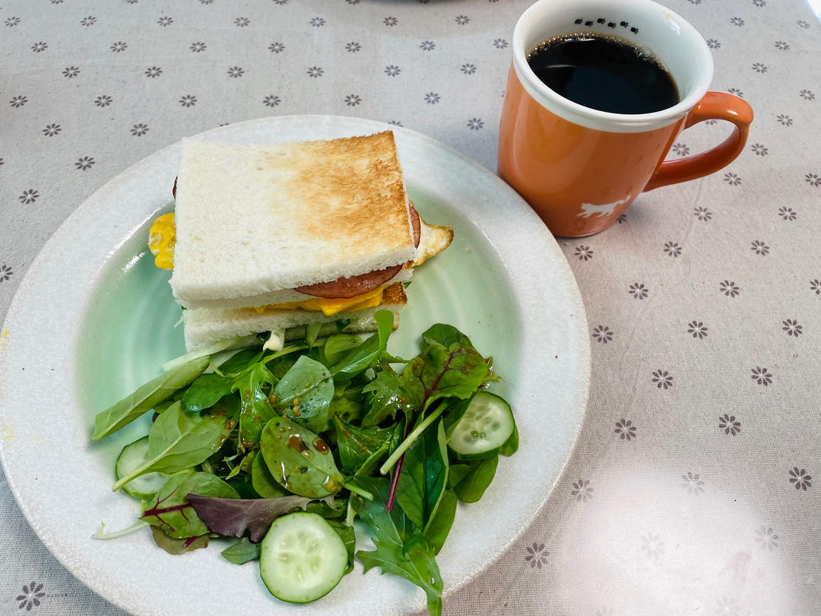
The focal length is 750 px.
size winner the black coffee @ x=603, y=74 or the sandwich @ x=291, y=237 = The sandwich
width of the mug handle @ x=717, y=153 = 0.030 metres
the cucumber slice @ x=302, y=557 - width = 0.035 metres
